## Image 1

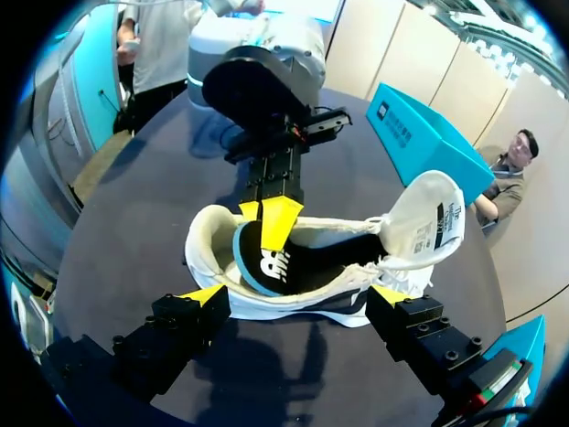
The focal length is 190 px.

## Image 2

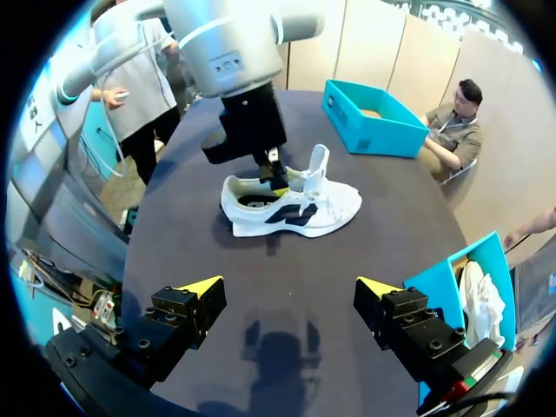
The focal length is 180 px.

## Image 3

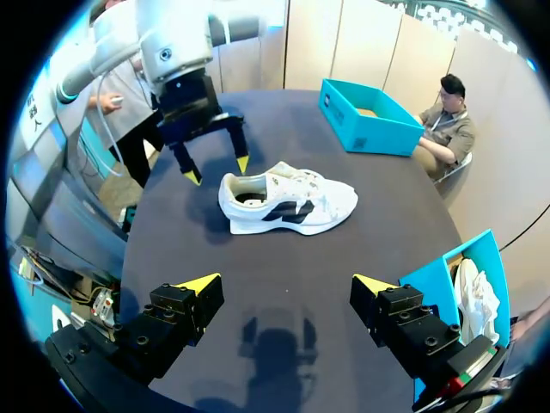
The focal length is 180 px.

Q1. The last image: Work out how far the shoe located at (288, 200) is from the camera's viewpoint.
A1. 32.0cm

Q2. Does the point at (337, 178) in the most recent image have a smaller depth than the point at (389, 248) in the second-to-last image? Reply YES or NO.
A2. NO

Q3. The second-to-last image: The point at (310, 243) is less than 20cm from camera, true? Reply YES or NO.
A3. NO

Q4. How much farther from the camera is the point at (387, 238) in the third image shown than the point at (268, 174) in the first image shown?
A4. 23.1cm

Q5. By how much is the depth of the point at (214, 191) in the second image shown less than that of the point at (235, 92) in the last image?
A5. 37.8cm

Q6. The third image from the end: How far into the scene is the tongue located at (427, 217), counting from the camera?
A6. 10.9cm

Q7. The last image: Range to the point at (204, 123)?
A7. 17.8cm

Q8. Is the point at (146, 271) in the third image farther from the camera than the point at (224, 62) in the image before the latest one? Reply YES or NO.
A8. YES

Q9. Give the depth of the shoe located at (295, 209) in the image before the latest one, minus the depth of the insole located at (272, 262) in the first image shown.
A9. 19.7cm

